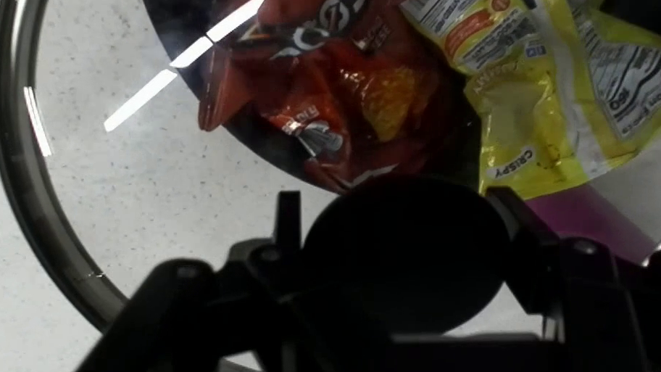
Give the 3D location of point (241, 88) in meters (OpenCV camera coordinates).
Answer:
(-0.040, -0.044, 0.234)

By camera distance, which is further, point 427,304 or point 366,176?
point 366,176

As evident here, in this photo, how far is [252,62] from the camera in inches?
9.03

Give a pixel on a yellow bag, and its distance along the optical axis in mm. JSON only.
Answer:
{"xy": [533, 94], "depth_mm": 257}

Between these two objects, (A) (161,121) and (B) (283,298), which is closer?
(B) (283,298)

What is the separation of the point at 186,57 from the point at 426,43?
125mm

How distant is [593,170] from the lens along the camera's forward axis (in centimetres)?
26.4

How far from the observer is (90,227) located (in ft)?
1.18

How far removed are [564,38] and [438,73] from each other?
60 millimetres

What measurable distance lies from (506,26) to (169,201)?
233mm

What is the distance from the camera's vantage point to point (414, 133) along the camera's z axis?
0.901 ft

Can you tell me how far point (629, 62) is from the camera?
24.0 cm

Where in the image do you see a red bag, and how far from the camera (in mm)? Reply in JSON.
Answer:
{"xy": [329, 51], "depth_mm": 248}

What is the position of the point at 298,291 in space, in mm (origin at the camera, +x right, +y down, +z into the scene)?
(-6, 20, 101)

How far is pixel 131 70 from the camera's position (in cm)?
29.9

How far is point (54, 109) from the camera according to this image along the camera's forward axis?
1.014 ft

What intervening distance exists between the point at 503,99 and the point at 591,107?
0.04m

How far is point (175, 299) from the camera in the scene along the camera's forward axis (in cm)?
10.5

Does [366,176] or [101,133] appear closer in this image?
[366,176]
